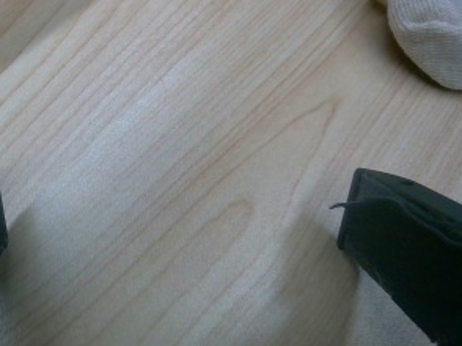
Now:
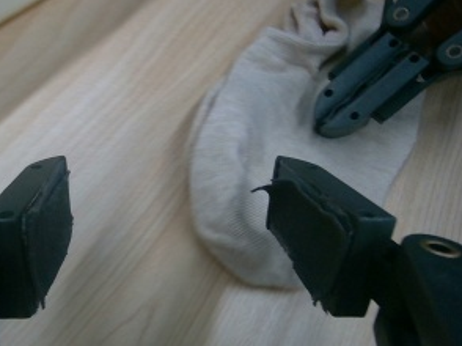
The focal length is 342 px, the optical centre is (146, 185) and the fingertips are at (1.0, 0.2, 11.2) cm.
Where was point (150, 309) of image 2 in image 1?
[332, 104]
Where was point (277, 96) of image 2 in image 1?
out of view
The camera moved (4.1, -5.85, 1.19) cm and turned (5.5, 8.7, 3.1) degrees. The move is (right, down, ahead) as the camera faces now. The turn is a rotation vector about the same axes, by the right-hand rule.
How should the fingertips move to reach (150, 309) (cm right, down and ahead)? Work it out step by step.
Match in image 1: (332, 104)
Lens distortion: small
Corrected for the turn = (332, 104) rotated by (-5.5, -8.7, -3.1) degrees = (263, 134)
Disparity in y = 134 - 309 = -175 px
Pixels from centre = 134 - 185 = -51 px
Depth = (focal length * move down - pixels from centre * move ahead) / disparity = (342 * (-5.85) - (-51) * 1.19) / (-175) = (-2000.7 - (-60.69)) / (-175) = -1940.01 / (-175) = 11.1 cm
Right of the camera = (x - centre x) * depth / focal length = (150 - 146) * 11.1 / 342 = 0.1 cm
Down from the camera = (y - centre y) * depth / focal length = (309 - 185) * 11.1 / 342 = 4.0 cm
Offset = (right, down, depth) - fingertips = (0.1, 4.0, 11.1) - (1.0, 0.2, 11.2) = (-0.9, 3.8, -0.1) cm
Is that point where the fingertips would close? no
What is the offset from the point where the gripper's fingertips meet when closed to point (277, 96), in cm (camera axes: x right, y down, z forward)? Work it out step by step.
Match in image 1: out of view, so can't triangulate
Depth ~ 15.1 cm
Right of the camera = (x - centre x) * depth / focal length = (277 - 146) * 15.1 / 342 = 5.8 cm
Down from the camera = (y - centre y) * depth / focal length = (96 - 185) * 15.1 / 342 = -3.9 cm
Offset = (right, down, depth) - fingertips = (5.8, -3.9, 15.1) - (1.0, 0.2, 11.2) = (4.8, -4.1, 3.9) cm
Is that point where the fingertips would close? no
